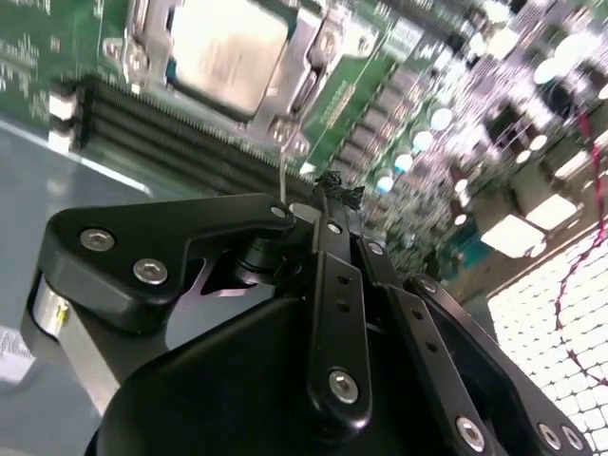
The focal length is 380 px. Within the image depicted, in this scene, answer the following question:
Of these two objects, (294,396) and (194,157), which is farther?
(194,157)

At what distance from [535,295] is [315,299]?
0.133 m

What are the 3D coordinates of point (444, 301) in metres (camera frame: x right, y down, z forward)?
(0.043, 0.023, 0.113)

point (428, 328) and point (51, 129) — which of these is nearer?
point (428, 328)

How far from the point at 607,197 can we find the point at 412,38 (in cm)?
10.3

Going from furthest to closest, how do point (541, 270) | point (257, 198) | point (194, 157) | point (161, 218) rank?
point (194, 157) → point (541, 270) → point (257, 198) → point (161, 218)

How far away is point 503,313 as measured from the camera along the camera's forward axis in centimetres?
17.8

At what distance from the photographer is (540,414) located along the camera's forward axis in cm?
8.1

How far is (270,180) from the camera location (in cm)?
20.3

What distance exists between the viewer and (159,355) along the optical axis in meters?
0.064

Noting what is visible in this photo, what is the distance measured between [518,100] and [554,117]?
0.67 inches

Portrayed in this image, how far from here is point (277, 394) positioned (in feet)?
0.210

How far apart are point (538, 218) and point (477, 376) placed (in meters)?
0.098

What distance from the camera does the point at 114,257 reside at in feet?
0.230

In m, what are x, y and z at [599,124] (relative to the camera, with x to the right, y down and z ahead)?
(0.120, -0.041, 0.151)

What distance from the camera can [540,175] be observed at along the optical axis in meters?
0.166

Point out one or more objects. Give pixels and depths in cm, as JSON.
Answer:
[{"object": "cpu cover", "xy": [306, 67], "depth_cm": 15.5}, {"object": "thin locking lever", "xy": [282, 177], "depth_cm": 20.0}]

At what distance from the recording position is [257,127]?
0.574 feet
